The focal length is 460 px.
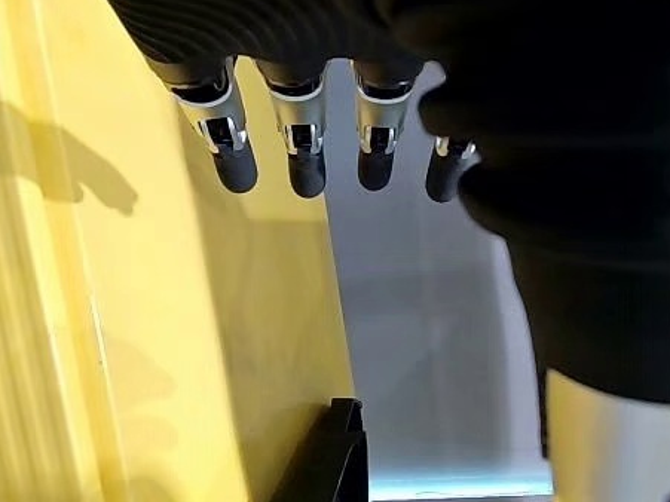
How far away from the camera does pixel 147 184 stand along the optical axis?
0.228 metres

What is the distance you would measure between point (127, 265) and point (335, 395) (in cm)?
38.8

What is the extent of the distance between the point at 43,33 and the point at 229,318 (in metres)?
0.177

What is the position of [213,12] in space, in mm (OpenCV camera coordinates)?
(-22, -44, 90)

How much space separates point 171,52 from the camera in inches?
4.13

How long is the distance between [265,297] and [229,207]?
81mm

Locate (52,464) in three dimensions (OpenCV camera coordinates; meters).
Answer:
(-0.104, 0.078, 0.164)

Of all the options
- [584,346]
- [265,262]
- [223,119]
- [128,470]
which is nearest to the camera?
[584,346]

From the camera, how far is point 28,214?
162 mm

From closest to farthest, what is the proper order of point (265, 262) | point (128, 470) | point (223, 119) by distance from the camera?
point (223, 119) → point (128, 470) → point (265, 262)

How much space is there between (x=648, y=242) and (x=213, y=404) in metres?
0.251

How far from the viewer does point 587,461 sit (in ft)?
0.201

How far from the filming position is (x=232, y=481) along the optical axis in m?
0.268

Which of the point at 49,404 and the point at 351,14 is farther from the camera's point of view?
the point at 49,404

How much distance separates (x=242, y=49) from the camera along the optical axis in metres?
0.102

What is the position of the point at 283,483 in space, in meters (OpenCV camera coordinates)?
(-0.040, 0.181, 0.347)

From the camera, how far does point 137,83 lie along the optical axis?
23.0 cm

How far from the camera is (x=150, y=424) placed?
0.200 m

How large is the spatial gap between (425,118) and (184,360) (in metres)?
0.207

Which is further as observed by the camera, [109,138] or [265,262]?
[265,262]

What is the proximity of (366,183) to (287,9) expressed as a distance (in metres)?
0.112

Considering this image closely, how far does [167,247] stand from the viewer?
0.776 ft
